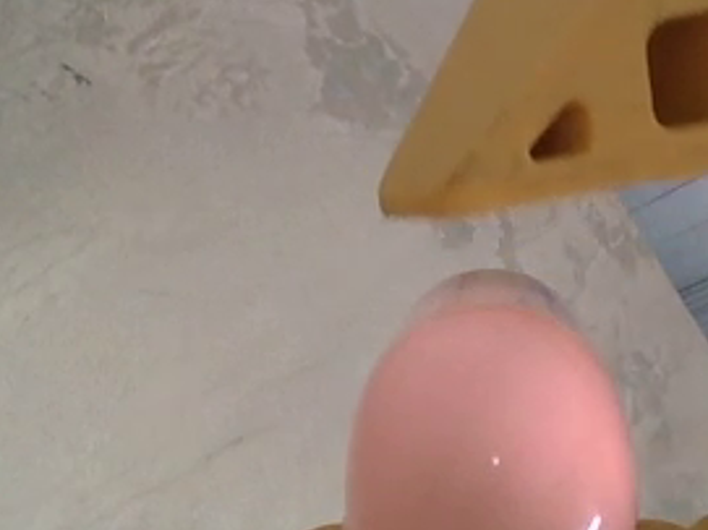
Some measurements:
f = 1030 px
[request] Work out whether the point at (677, 129) or the salmon-pink held case at (487, 468) is the more distant one. Tell me briefly.
[reply] The point at (677, 129).
[request] More than 60 centimetres between the camera and the point at (254, 364)? Write 1 for yes and 0 for no.
[reply] 0
[request] depth of the point at (252, 515)
Use cm. Tell me briefly.
[reply] Roughly 35 centimetres.
[request] The point at (586, 450) — depth (cm)? Tell me briefly.
[reply] The depth is 7 centimetres.
[request] Estimate the distance that separates the point at (534, 479) and the point at (677, 129). Use cm. Tell me briefly.
[reply] 4 centimetres or so.
[request] How far from the camera would you say the point at (71, 225) is (cm)? Tell me briefly.
[reply] Roughly 35 centimetres.
[request] From this vantage point, how far off is the point at (241, 223) (cm)? Tell me briefly.
[reply] 41 centimetres.
[request] Tell me the distance from the viewpoint to the point at (534, 479). Use cm. Tell me briefly.
[reply] Depth: 7 centimetres.
